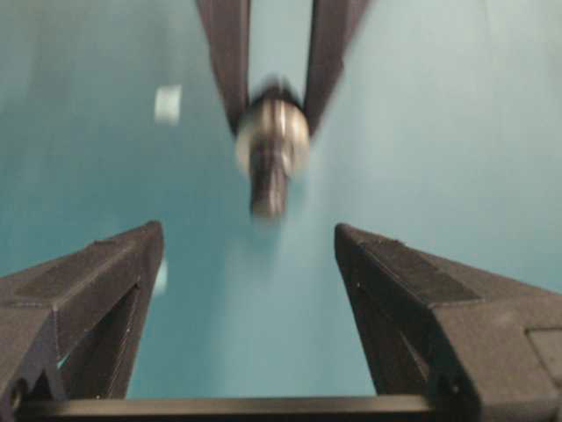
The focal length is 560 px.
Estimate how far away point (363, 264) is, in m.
0.121
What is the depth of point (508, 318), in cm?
7.8
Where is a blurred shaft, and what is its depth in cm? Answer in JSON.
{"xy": [271, 166], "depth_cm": 16.7}
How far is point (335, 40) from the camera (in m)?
0.161
